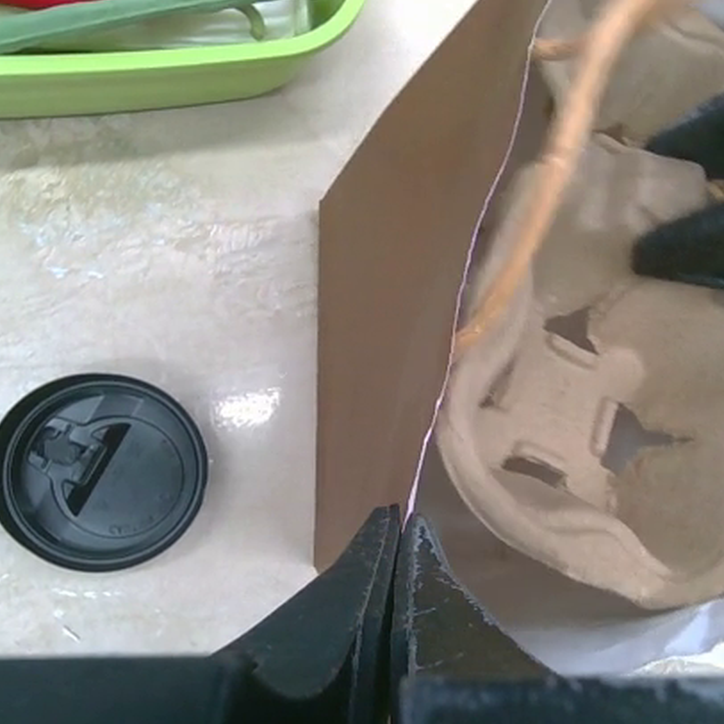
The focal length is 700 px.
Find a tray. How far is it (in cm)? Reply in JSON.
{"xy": [97, 82], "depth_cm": 32.5}
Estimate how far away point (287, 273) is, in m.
0.40
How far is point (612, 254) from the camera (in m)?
0.20
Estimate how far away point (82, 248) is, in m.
0.37
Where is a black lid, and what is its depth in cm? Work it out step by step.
Position in the image: (97, 457)
Endpoints: (96, 375), (96, 569)
Size in the image = 569 − 375 = 194 px
True size ≈ 9.2 cm
Distance from the camera = focal length × true size ÷ size in the image = 700 × 9.2 ÷ 194 = 33.2 cm
